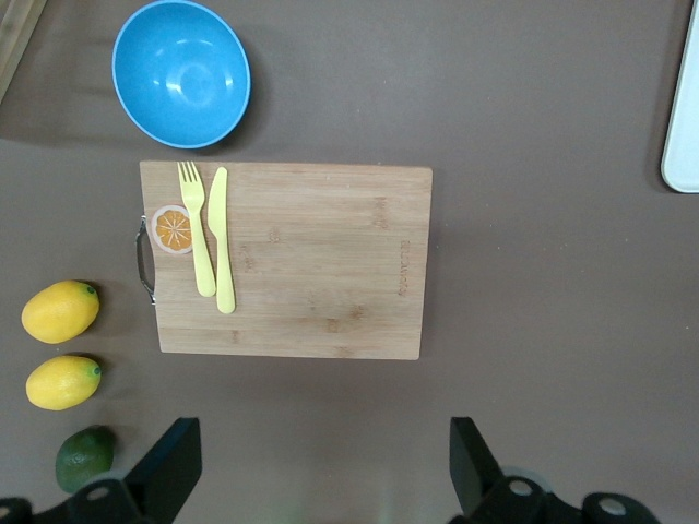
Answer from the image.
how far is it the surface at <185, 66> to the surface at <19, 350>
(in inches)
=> About 16.8 inches apart.
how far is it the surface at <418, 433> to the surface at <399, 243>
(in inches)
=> About 10.7 inches apart.
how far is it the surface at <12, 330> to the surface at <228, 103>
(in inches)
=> About 16.2 inches apart.
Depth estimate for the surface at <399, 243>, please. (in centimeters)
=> 49.4 centimeters.
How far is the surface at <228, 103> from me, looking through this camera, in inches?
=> Looks like 17.5 inches.
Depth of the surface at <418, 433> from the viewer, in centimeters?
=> Maybe 57.8 centimeters.
